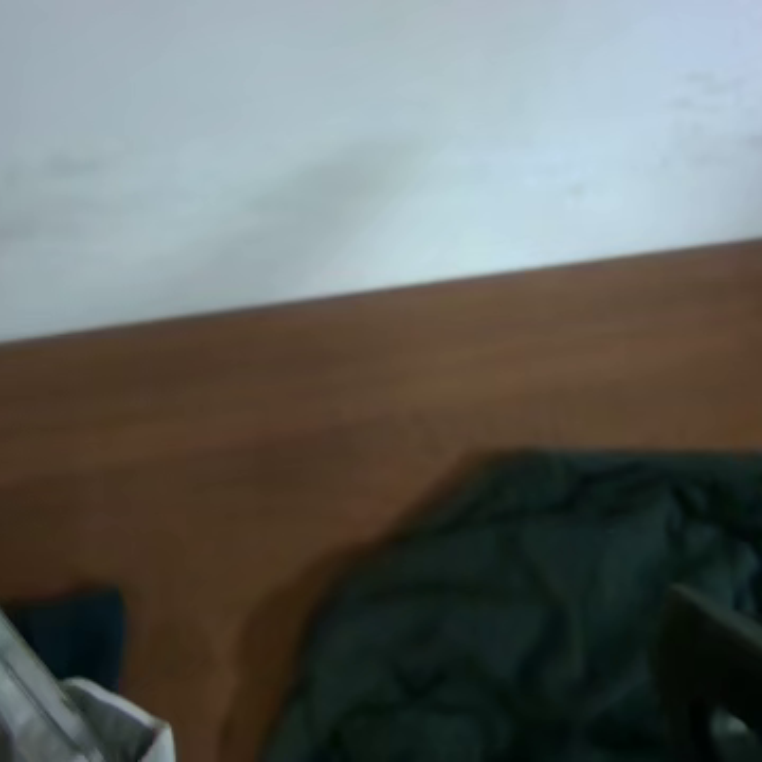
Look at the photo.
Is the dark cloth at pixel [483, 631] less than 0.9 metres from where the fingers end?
yes
